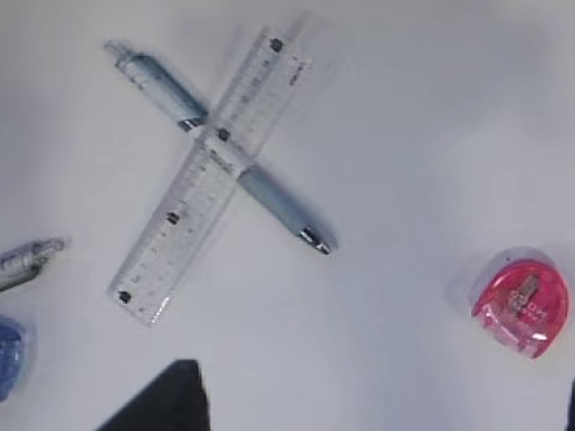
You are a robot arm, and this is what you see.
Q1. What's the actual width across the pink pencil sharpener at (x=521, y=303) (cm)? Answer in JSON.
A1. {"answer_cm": 4.2}

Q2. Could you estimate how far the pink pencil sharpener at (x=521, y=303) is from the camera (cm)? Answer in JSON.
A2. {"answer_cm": 33.7}

